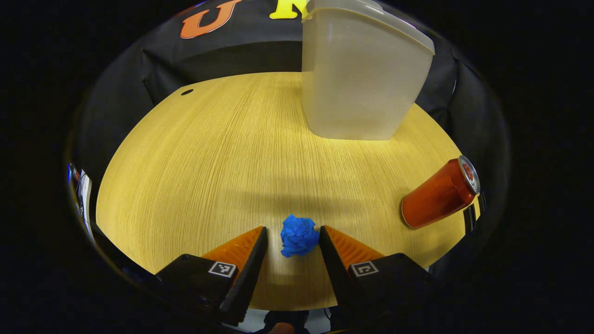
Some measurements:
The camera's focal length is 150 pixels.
### The desk at (x=213, y=157) and the garbage bin at (x=362, y=83): which one is nearer to the camera?
That's the garbage bin.

### Which of these is closer to the viewer: the crumpled paper at (x=299, y=240) or pixel (x=347, y=162)?
The crumpled paper at (x=299, y=240), by the look of it.

### how far apart pixel (x=209, y=189) and the garbage bin at (x=362, y=83)
In millimetres, please.
Somewhere around 249 millimeters.

### distance from pixel (x=401, y=87) to the crumpled paper at (x=299, y=240) (millimetres)?
It's about 257 millimeters.

### How far would I have to move to get from the desk at (x=213, y=157) to pixel (x=409, y=220) in a straight line (millimetres)?
roughly 287 millimeters

### Which would the camera see as farther away: pixel (x=401, y=87) or pixel (x=220, y=70)?
Pixel (x=220, y=70), by depth.

### Depth check: which is nearer the camera, pixel (x=275, y=229) or pixel (x=209, y=189)?
That would be pixel (x=275, y=229).

### What depth does the camera see pixel (x=280, y=149) at (millimetres)?
Around 211 millimeters.

